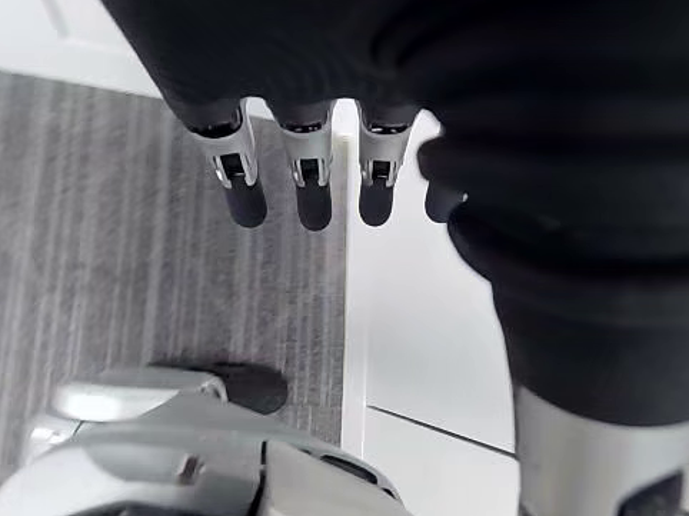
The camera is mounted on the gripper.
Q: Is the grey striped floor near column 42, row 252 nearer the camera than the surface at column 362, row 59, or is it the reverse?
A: That would be the surface at column 362, row 59.
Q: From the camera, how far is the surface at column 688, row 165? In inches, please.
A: I'd say 1.9in.
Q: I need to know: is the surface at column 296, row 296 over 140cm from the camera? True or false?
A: False.
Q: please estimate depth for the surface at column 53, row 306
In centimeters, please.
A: Estimated at 51.2cm.
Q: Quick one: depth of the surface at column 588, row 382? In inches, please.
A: I'd say 2.7in.
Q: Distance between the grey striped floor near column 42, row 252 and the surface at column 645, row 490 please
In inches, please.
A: My estimate is 23.3in.
